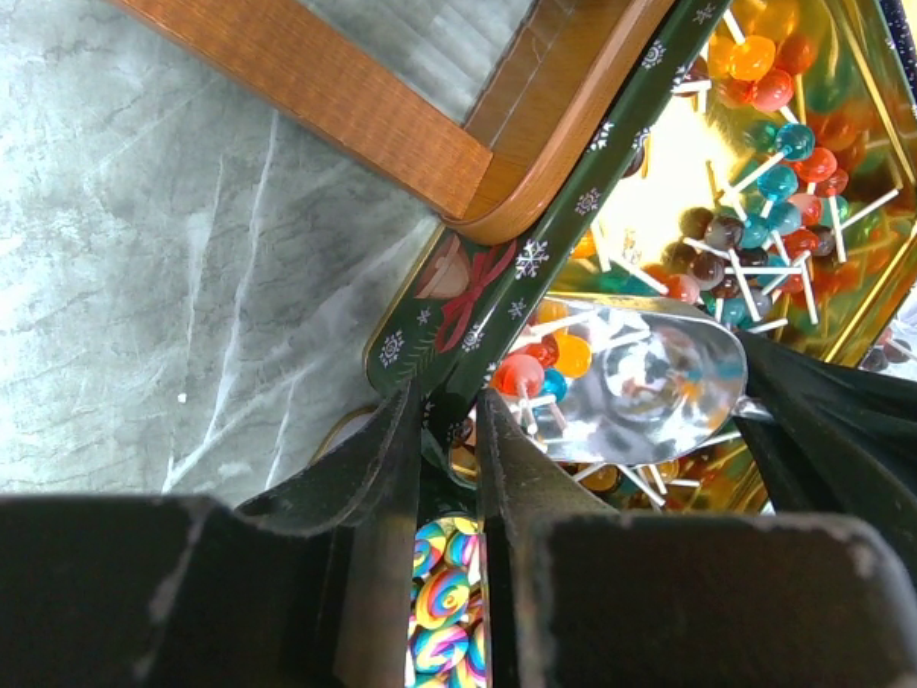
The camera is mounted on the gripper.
Distance, please: fingertips to the rainbow lollipop seen at [441, 603].
A: 0.113 meters B: 0.073 meters
A
